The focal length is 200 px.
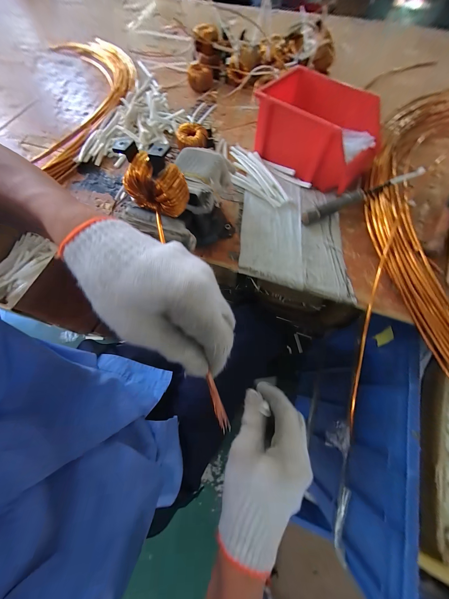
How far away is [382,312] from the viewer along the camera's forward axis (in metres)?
0.350

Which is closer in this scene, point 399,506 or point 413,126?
point 399,506

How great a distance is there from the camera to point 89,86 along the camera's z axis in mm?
625

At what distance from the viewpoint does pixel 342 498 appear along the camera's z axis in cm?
46.6

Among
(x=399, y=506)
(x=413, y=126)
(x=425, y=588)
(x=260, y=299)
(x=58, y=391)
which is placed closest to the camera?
(x=58, y=391)

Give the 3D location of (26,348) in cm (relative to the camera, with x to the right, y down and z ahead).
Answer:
(-22.7, 5.6, 22.8)

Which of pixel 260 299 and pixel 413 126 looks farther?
pixel 260 299

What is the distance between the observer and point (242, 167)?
47.4 centimetres

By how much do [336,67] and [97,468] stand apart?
1.353m

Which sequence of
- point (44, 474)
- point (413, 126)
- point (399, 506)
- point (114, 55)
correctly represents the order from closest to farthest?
1. point (44, 474)
2. point (399, 506)
3. point (413, 126)
4. point (114, 55)

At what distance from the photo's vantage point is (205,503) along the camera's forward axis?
873mm

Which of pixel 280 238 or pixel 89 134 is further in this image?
pixel 89 134

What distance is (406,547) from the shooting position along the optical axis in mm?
310

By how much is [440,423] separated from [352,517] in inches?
10.85

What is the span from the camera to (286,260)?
15.02 inches

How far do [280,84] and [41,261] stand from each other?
3.136 feet

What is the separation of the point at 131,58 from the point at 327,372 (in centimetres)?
128.1

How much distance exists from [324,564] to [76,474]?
3.786 ft

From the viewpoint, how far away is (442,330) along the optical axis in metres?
0.353

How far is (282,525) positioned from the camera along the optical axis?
0.184 m

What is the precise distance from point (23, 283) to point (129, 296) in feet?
2.968

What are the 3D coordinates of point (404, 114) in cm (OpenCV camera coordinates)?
(49.4, -50.8, 54.5)

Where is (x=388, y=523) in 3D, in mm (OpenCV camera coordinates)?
(287, 392, 348)
